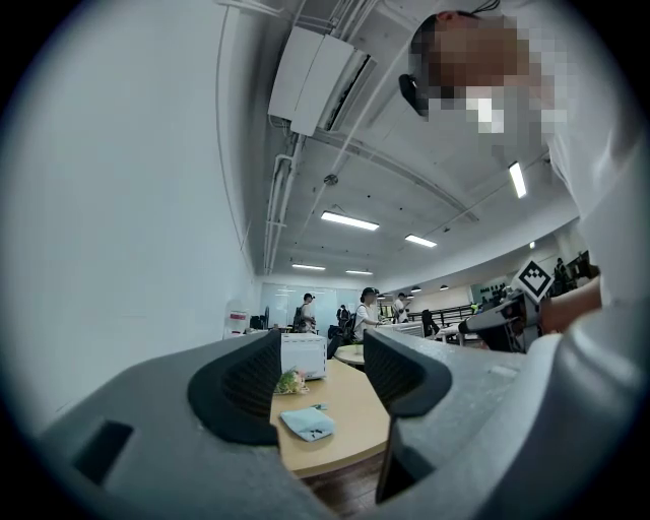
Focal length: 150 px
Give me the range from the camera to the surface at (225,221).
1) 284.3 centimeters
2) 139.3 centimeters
2
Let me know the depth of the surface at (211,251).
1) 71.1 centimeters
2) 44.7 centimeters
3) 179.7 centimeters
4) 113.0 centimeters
4
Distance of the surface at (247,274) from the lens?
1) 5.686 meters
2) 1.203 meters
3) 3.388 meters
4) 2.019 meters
3
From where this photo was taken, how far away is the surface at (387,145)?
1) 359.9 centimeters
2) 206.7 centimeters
2
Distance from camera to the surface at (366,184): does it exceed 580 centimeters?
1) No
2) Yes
1
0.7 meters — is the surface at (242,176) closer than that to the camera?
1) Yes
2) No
2
